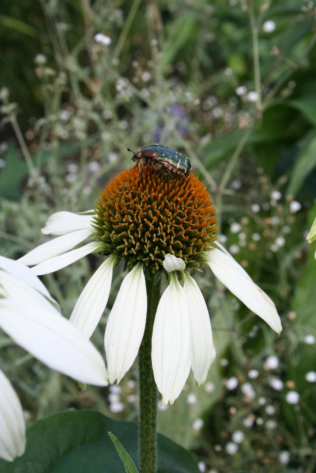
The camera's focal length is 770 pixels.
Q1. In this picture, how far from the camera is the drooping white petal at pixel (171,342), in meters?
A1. 0.226

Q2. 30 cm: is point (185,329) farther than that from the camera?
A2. no

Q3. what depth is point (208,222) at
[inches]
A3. 10.5

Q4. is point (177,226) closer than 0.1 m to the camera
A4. no

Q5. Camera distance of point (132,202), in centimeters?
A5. 26.0

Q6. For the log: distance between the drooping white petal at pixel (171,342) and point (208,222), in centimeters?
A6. 5.6

